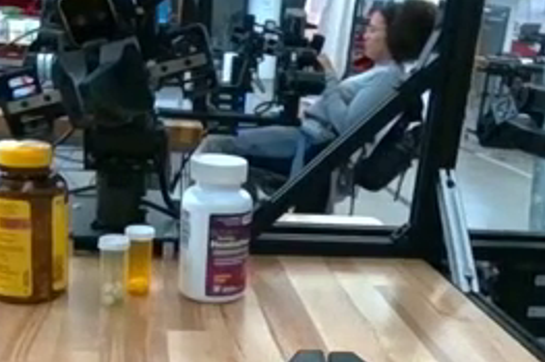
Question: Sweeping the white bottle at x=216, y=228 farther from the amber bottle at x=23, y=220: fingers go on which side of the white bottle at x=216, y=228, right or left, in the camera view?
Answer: left

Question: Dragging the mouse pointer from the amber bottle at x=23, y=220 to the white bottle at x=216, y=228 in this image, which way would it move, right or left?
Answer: right

